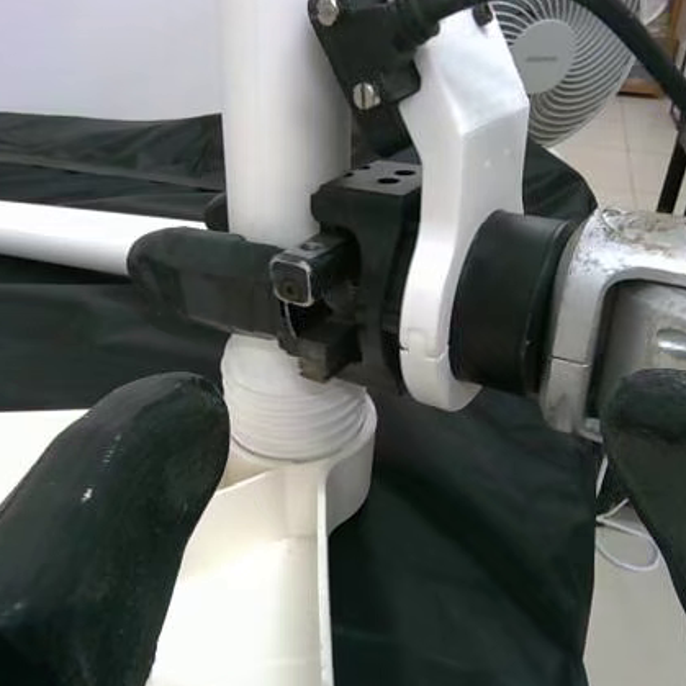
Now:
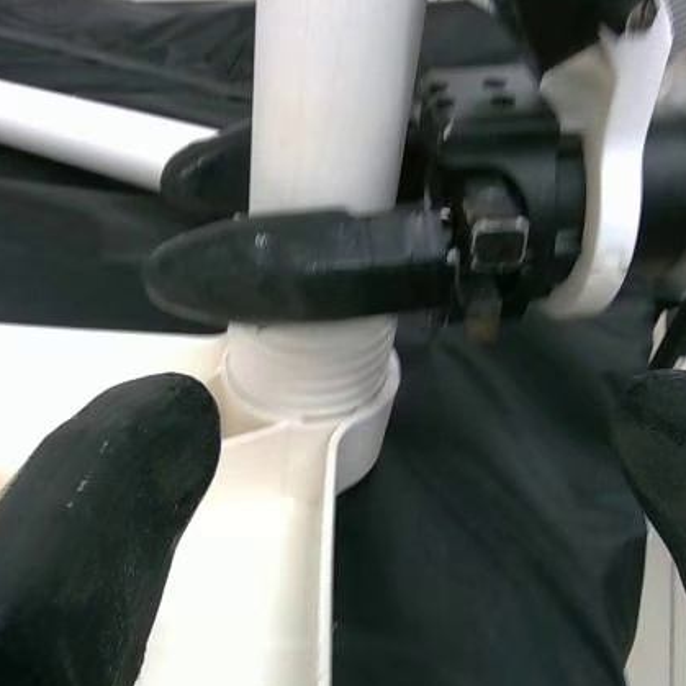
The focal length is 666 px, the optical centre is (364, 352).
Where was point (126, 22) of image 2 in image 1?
[98, 134]
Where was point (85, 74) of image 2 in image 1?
[65, 184]
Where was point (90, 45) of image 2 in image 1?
[68, 158]
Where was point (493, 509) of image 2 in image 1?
[453, 515]
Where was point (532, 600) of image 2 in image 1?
[492, 585]
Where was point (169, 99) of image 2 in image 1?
[142, 197]
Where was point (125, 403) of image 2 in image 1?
on the gripper
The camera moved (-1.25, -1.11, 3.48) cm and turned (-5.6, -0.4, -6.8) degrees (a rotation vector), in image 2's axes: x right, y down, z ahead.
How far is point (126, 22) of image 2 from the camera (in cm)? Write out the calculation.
Same point in image 1: (98, 134)
Lens distortion: small
Without the rotation = (98, 134) rotated by (5.6, 0.4, 6.8) degrees = (125, 29)
Disparity in y = 29 - 22 = 7 px, too small to triangulate
Estimated depth ~ 49.2 cm
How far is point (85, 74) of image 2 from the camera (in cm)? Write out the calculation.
Same point in image 1: (65, 184)
Lens distortion: small
Without the rotation = (65, 184) rotated by (5.6, 0.4, 6.8) degrees = (87, 78)
Disparity in y = 78 - 74 = 4 px, too small to triangulate
Estimated depth ~ 42.1 cm
